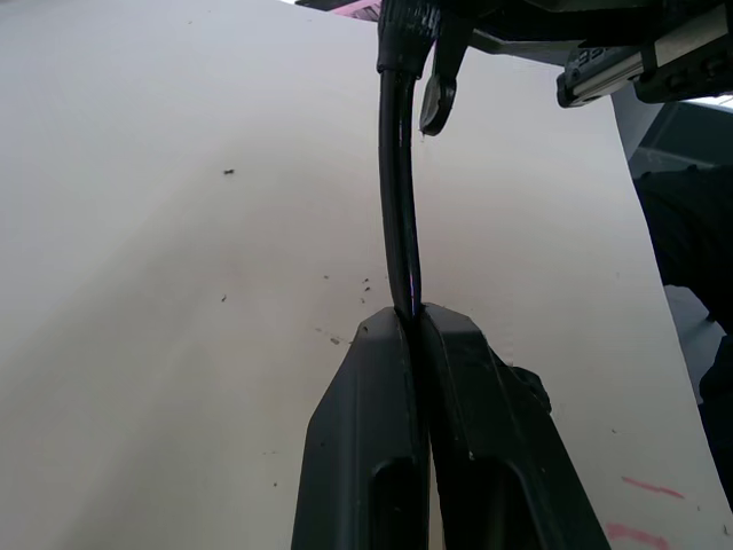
Input: I want to know how far the hose near [396, 185] is from the camera. (in inches)
Output: approximately 3.7 inches
Input: Relative to the camera, is the point at [175, 308] farther off than the point at [168, 213]?
Output: no
Input: please estimate depth for the point at [489, 17]
(in inches)
Output: approximately 4.0 inches
Input: Pick the farther one: the point at [184, 242] or the point at [521, 393].
Output: the point at [184, 242]
